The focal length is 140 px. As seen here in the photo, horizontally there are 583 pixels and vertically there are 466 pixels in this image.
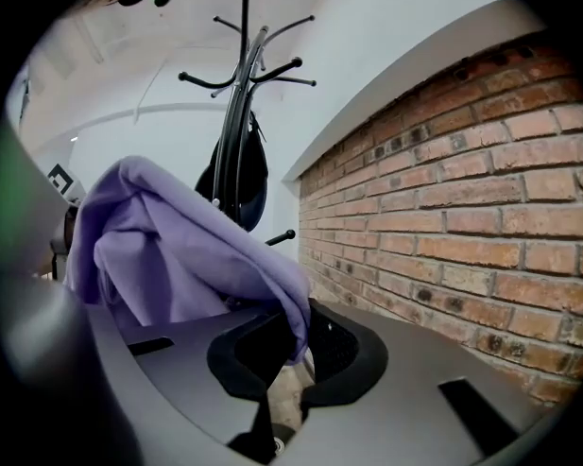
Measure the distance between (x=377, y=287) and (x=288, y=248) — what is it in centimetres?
73.1

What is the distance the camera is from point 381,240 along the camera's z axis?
381 mm

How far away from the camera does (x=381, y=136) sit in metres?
0.352

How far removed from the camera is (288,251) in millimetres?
1054

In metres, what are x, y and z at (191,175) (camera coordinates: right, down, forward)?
(-0.785, -0.442, 0.944)

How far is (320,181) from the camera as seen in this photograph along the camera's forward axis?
745 mm

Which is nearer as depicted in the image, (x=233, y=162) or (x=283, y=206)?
(x=233, y=162)

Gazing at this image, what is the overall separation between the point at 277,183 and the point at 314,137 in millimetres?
564

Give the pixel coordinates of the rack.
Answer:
[239, 94]

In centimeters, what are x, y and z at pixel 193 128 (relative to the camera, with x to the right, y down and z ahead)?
(-84.2, -87.4, 90.8)

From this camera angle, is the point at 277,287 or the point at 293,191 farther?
the point at 293,191

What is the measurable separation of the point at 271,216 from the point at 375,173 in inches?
30.12

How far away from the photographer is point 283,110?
0.981 m

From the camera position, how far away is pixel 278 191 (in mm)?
1032

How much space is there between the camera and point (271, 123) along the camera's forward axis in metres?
1.071

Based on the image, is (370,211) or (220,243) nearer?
(220,243)

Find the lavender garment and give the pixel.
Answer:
[181,245]

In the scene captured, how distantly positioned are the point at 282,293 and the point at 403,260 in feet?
1.223

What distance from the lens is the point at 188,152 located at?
3.019 feet
